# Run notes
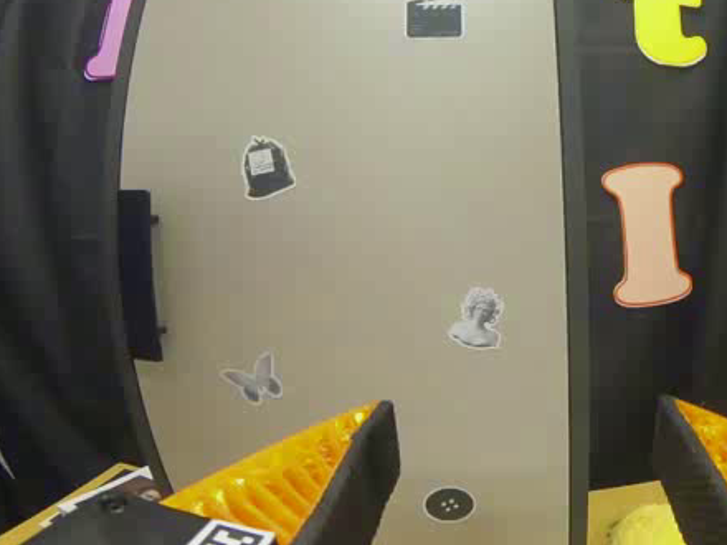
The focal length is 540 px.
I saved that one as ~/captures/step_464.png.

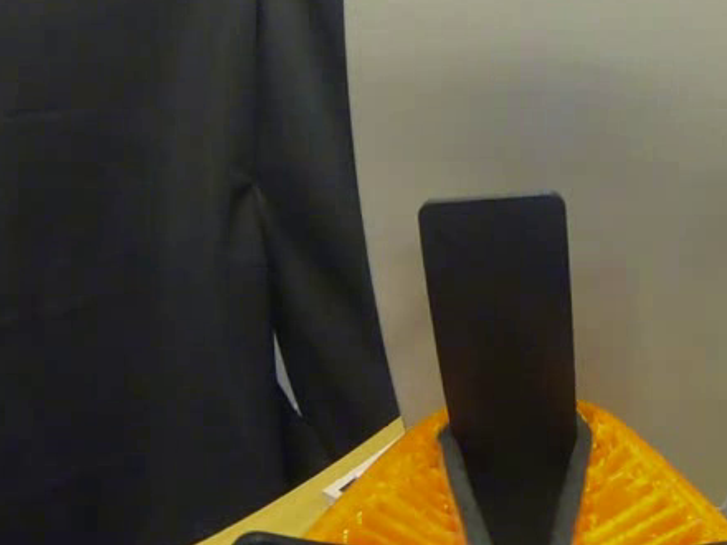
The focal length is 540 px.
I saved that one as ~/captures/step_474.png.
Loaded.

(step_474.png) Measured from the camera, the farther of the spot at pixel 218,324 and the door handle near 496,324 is the spot at pixel 218,324.
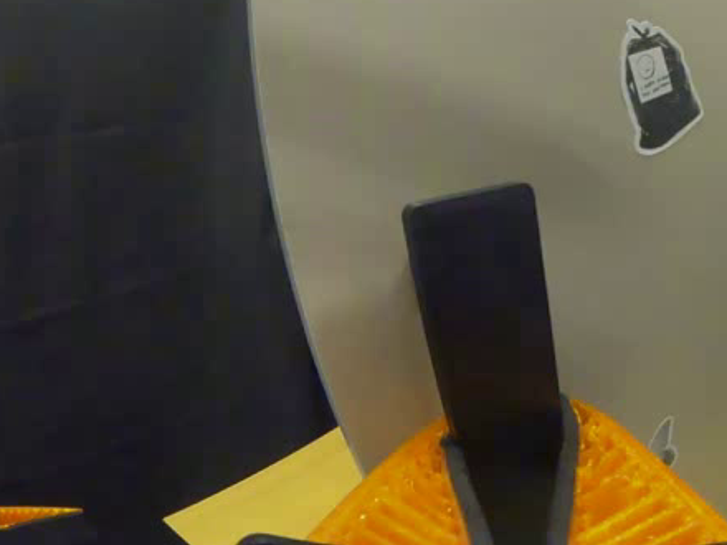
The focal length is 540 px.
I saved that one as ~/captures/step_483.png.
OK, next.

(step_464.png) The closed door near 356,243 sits 40.8 cm from the camera.
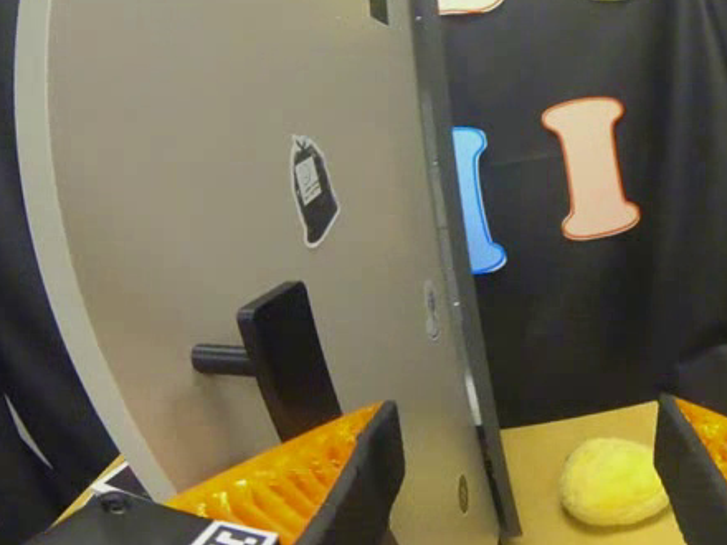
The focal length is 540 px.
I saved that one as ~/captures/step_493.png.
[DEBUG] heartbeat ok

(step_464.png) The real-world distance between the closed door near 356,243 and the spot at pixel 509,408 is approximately 19.2 cm.
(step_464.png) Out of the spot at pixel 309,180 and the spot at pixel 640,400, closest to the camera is the spot at pixel 309,180.
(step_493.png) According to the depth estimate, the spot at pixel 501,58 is 85.7 cm from the camera.
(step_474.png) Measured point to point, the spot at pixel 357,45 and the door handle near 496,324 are 10.2 cm apart.
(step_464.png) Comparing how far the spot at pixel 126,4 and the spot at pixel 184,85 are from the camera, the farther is the spot at pixel 126,4.
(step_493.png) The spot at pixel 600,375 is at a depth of 99.1 cm.
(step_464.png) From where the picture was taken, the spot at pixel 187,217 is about 42.3 cm away.
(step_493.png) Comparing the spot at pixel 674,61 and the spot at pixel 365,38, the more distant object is the spot at pixel 674,61.
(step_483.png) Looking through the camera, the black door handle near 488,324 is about 12.1 cm away.
